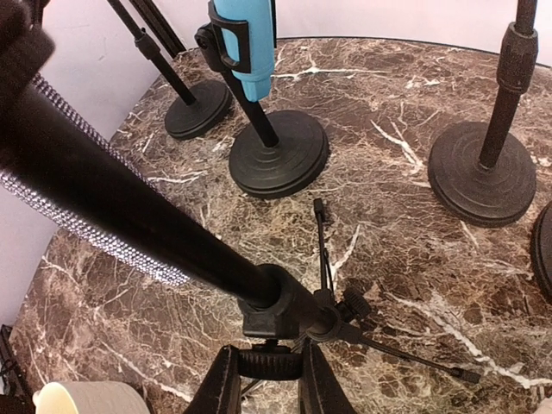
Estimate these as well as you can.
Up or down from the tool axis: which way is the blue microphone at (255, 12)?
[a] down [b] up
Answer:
[b]
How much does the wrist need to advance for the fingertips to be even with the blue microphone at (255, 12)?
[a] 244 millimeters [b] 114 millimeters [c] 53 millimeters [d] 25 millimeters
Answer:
[b]
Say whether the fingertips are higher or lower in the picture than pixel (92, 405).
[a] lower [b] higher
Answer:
[b]
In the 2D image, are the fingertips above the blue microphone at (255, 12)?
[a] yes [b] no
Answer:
[b]
